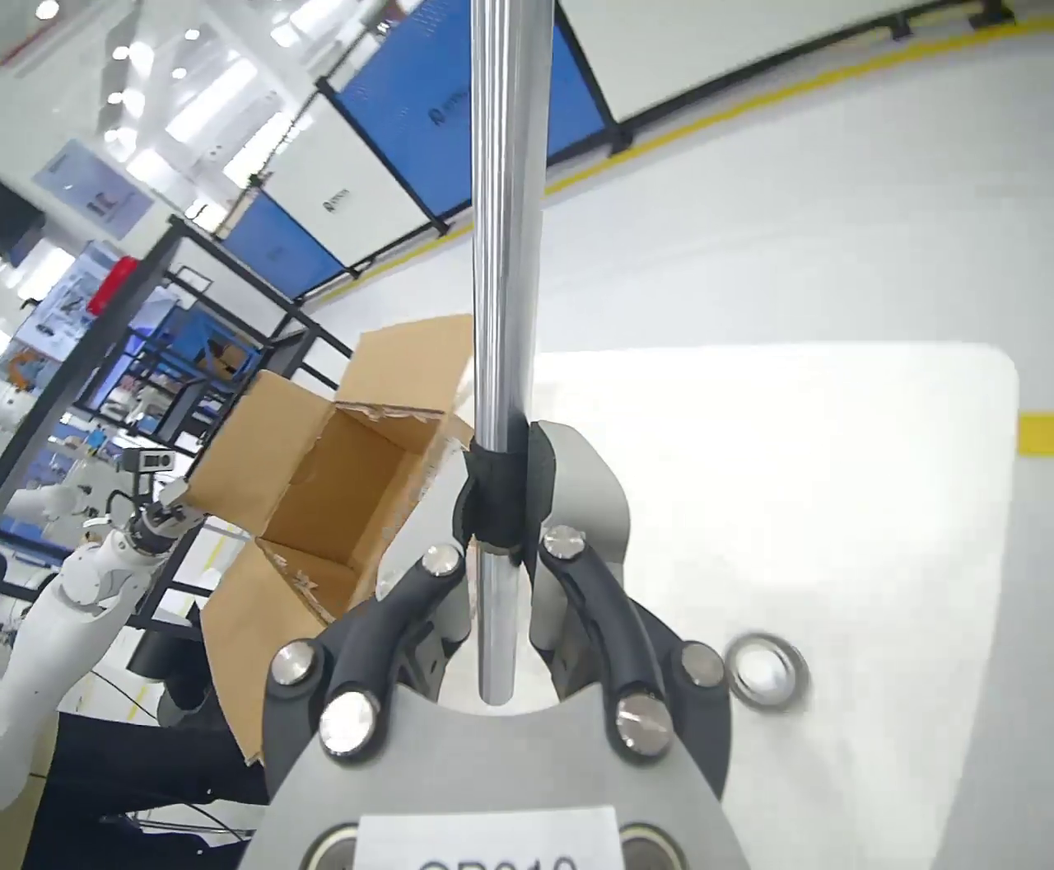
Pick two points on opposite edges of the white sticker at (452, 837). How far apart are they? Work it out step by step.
True size ≈ 3.3 cm
Opposite edges: (357, 837), (619, 837)
Size in pixels = 619 − 357 = 262 px
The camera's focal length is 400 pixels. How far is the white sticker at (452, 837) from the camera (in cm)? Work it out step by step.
Depth = focal length × true size / size in pixels = 400 × 3.3 / 262 = 5.0 cm
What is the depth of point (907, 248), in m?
0.942
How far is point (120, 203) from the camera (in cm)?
301.9
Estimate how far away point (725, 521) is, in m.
0.348
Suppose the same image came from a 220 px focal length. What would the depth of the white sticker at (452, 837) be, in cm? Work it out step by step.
Depth = focal length × true size / size in pixels = 220 × 3.3 / 262 = 2.8 cm
